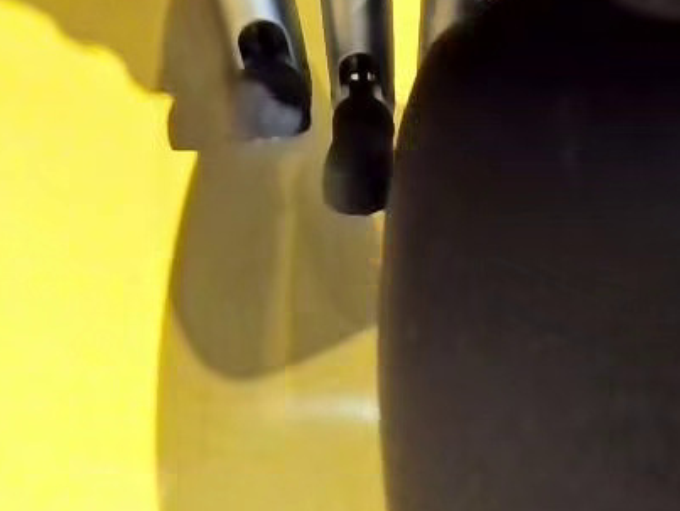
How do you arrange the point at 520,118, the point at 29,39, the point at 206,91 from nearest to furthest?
1. the point at 520,118
2. the point at 29,39
3. the point at 206,91

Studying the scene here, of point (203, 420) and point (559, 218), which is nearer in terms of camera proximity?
point (559, 218)

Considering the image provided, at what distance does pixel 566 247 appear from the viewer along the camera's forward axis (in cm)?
7.5

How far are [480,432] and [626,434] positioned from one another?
0.020 metres

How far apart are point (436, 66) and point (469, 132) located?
13 millimetres

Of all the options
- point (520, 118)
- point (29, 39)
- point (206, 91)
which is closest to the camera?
point (520, 118)

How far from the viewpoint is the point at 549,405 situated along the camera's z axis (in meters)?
0.069

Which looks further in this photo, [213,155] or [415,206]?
[213,155]

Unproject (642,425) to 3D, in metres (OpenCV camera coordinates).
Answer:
(0.039, 0.022, 0.064)

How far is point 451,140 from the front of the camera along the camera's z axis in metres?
0.084

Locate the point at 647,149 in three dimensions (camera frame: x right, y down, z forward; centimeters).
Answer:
(3.6, -1.2, 5.7)

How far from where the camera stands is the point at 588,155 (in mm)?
63

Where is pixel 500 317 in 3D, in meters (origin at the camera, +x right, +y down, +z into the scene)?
(0.024, 0.010, 0.077)

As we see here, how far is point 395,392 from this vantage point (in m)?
0.077

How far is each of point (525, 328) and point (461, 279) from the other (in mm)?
13

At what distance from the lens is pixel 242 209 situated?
0.515 feet

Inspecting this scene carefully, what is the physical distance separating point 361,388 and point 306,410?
1.7 cm

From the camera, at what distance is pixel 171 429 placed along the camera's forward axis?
0.490ft

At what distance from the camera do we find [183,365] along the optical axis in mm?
152

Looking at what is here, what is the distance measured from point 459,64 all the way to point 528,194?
22 mm

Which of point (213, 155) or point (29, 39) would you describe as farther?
point (213, 155)

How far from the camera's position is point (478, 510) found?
7.4 cm

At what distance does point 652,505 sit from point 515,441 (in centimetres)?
1.8
